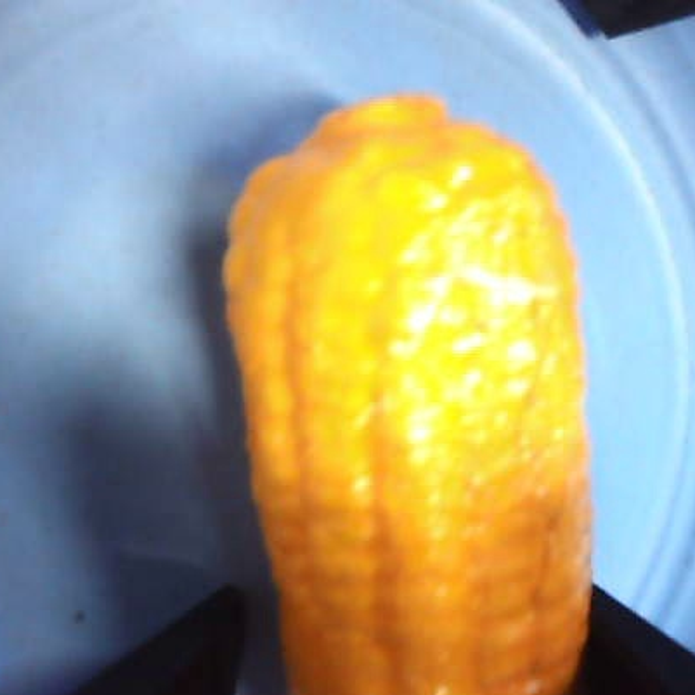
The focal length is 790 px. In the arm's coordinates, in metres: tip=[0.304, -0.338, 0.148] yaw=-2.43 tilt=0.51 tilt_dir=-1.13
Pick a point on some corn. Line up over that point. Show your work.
Corn: at (415, 467)
Spot straight below the gripper: (416, 605)
Offset right in the image ≈ -0.006 m
Offset up in the image ≈ 0.019 m
Image right, in the arm's axes = (cos(yaw), sin(yaw)) = (cos(-2.43), sin(-2.43)) = (-0.757, -0.653)
Image up, in the arm's axes = (-sin(yaw), cos(yaw)) = (0.653, -0.757)
Move = offset right · image right + offset up · image up = -0.006 · (-0.757, -0.653) + 0.019 · (0.653, -0.757) = (0.017, -0.010) m
Target = tip + move = (0.304, -0.338) + (0.017, -0.010) = (0.321, -0.348) m
Distance to move = √(0.017² + (-0.010)²) = 0.01972 m
Lined up already (within 0.02 m)? 0.01972 < 0.02, so yes
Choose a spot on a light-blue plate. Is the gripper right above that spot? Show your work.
Light-blue plate: at (16, 347)
Spot straight below the gripper: (416, 605)
Offset right in the image ≈ -0.059 m
Offset up in the image ≈ 0.039 m
Image right, in the arm's axes = (cos(yaw), sin(yaw)) = (cos(-2.43), sin(-2.43)) = (-0.757, -0.653)
Image up, in the arm's axes = (-sin(yaw), cos(yaw)) = (0.653, -0.757)
Move = offset right · image right + offset up · image up = -0.059 · (-0.757, -0.653) + 0.039 · (0.653, -0.757) = (0.070, 0.009) m
Target = tip + move = (0.304, -0.338) + (0.070, 0.009) = (0.374, -0.329) m
Distance to move = √(0.070² + 0.009²) = 0.071 m
Lined up (within 0.02 m)? 0.071 ≥ 0.02, so no
